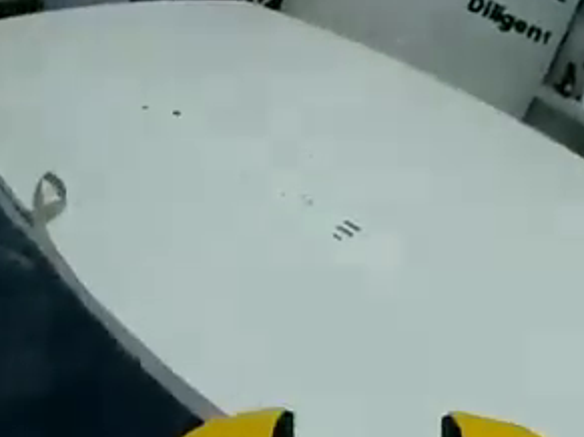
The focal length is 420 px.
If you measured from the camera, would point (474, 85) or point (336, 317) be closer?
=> point (336, 317)
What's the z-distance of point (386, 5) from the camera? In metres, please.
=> approx. 2.32 m
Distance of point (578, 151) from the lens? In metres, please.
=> approx. 1.91 m
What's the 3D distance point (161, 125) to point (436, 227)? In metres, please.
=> approx. 0.25 m
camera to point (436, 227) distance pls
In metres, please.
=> approx. 0.33 m
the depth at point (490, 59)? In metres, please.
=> approx. 2.11 m
